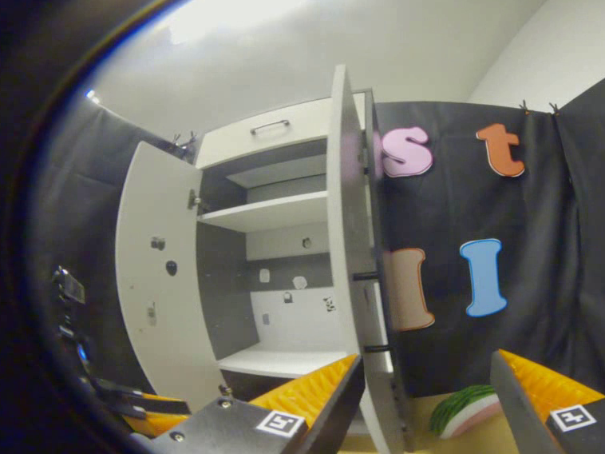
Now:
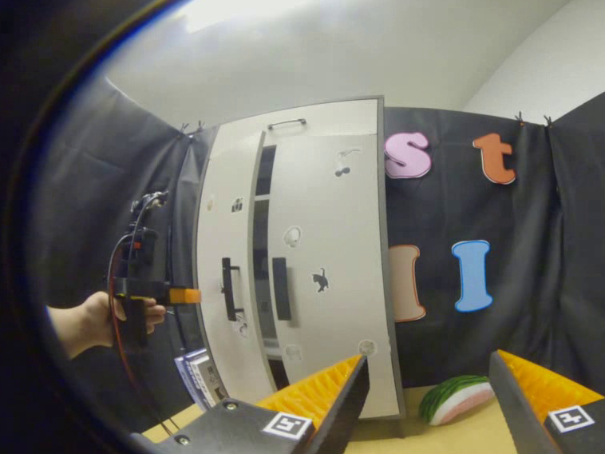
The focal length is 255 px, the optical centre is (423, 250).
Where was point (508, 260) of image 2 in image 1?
[521, 260]
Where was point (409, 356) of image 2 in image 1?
[418, 365]
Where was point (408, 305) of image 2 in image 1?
[415, 312]
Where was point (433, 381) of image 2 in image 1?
[445, 392]
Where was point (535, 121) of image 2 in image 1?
[541, 109]
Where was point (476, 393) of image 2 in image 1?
[490, 404]
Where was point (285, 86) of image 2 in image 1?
[281, 90]
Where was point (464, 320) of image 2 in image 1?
[477, 325]
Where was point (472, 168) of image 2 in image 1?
[478, 161]
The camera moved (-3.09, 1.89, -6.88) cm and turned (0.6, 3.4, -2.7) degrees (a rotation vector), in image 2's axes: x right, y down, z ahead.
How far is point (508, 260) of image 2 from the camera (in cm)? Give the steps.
Match in image 1: (521, 260)
Lens distortion: small
Corrected for the turn = (521, 260) rotated by (-0.6, -3.4, 2.7) degrees = (503, 267)
Disparity in y = 267 − 260 = 7 px, too small to triangulate
Estimated depth ≈ 96.6 cm
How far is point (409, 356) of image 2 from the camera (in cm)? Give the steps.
Match in image 1: (418, 365)
Lens distortion: too large to triangulate
Estimated depth ≈ 91.3 cm
